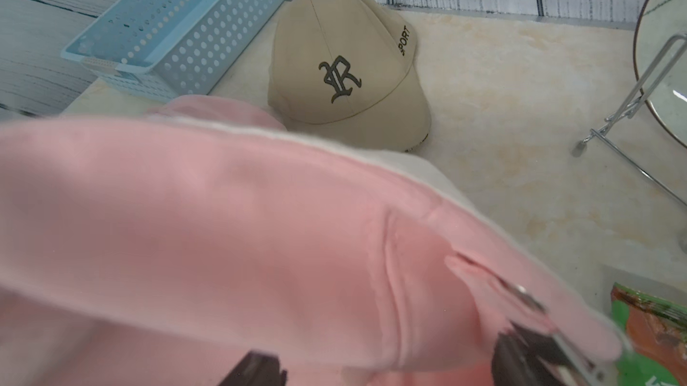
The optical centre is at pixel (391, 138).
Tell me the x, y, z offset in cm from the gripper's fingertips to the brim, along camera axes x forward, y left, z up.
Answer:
(24.9, -0.1, 8.2)
